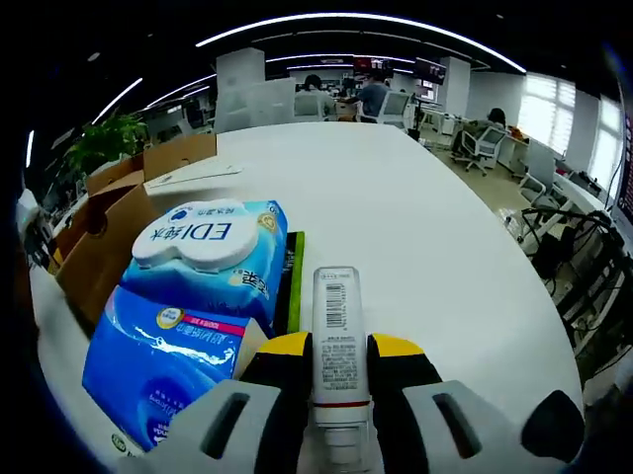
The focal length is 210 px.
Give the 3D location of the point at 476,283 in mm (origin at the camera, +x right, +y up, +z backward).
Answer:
(143, -42, -166)

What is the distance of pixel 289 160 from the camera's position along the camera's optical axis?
0.414 meters

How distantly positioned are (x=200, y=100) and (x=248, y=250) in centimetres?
619.9

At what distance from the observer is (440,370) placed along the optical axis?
11.1 centimetres

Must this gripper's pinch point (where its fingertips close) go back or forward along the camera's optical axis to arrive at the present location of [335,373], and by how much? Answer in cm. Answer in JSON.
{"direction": "back", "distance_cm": 4.3}

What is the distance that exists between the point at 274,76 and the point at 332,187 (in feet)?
19.033

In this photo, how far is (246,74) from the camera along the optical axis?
3754 mm

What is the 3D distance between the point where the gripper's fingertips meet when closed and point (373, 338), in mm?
32

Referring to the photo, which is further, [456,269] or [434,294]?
[456,269]

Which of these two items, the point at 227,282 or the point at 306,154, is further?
the point at 306,154

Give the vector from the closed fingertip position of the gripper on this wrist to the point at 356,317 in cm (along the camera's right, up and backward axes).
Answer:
(0.2, 1.5, 2.2)

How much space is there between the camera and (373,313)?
0.152 meters

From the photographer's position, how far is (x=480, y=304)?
14.9cm

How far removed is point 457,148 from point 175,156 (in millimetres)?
4064

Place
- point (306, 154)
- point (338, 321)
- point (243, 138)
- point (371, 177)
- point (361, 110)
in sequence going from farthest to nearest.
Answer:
point (361, 110)
point (243, 138)
point (306, 154)
point (371, 177)
point (338, 321)

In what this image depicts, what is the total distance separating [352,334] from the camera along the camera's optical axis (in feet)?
0.326

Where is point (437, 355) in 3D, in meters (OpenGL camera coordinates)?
(0.078, -0.083, -0.121)

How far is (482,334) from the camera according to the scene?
12.7 centimetres

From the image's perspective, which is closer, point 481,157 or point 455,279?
point 455,279

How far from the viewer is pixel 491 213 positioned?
26.4 cm

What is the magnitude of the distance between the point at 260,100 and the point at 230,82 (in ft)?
16.434

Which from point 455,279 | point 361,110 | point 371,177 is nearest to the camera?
point 455,279

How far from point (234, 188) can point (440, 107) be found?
389.9cm

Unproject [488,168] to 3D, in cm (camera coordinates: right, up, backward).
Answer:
(303.3, 141.7, -299.3)

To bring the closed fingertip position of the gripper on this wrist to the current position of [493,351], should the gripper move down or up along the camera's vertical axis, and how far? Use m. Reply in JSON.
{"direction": "down", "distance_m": 0.034}

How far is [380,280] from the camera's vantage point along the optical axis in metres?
0.177

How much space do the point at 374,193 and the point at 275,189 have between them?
0.152 meters
